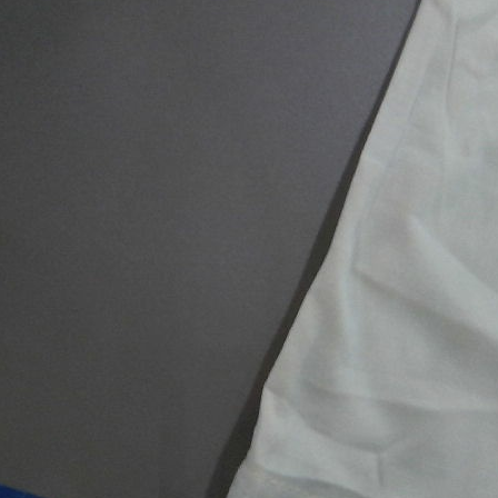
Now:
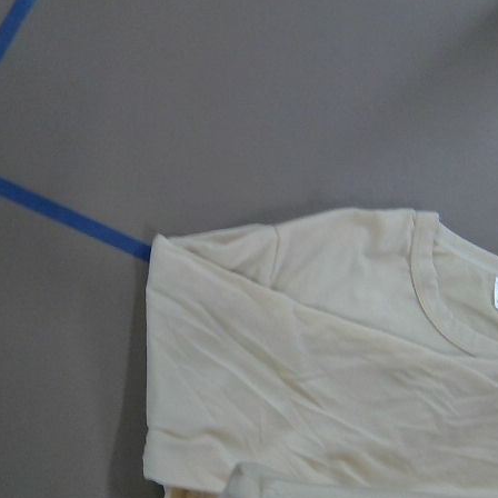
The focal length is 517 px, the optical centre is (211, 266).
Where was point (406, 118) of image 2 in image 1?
out of view
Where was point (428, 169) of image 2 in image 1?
out of view
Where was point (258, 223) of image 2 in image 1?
out of view
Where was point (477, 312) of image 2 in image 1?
out of view
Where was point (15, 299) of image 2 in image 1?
out of view
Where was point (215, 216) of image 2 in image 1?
out of view
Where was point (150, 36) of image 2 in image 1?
out of view
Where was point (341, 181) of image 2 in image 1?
out of view
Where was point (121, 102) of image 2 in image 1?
out of view
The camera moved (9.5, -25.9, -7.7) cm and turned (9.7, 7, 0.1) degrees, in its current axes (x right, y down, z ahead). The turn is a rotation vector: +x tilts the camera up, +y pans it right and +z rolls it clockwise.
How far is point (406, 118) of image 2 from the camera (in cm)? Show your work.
Match in image 1: out of view, so can't triangulate
Depth by eye ≈ 40.0 cm
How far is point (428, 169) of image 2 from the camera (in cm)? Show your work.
Match in image 1: out of view, so can't triangulate
Depth by eye ≈ 39.6 cm
